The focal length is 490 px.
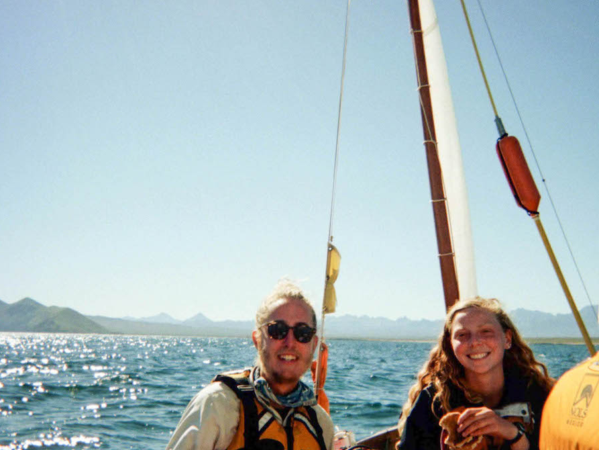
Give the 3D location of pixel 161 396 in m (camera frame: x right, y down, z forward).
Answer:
(-4.40, 5.50, 15.83)

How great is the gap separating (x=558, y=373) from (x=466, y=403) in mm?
30823

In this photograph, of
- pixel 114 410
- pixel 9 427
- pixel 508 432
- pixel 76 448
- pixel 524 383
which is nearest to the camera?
pixel 508 432

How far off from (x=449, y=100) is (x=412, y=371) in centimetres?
2408

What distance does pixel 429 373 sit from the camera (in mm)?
3111

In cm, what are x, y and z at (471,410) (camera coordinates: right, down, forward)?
(85, 92, 238)

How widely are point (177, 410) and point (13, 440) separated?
4.45 metres

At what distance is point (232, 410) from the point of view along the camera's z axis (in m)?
2.52

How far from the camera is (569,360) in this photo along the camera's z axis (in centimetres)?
4678

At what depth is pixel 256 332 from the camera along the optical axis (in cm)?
296

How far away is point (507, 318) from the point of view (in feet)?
10.6

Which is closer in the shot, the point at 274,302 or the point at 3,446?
the point at 274,302

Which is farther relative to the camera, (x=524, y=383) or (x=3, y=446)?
(x=3, y=446)

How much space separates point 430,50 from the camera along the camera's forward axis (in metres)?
7.46

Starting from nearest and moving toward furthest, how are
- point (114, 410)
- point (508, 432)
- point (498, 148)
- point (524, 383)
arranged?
point (508, 432) → point (524, 383) → point (498, 148) → point (114, 410)

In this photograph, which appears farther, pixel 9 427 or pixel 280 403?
pixel 9 427

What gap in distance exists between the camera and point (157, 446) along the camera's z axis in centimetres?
947

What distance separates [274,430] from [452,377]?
1.15m

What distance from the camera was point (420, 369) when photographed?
3.40m

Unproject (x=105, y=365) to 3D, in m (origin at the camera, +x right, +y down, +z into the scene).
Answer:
(-11.98, 8.66, 30.66)

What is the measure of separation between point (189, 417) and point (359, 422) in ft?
33.7

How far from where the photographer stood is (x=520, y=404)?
274 centimetres

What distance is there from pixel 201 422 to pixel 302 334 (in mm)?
717
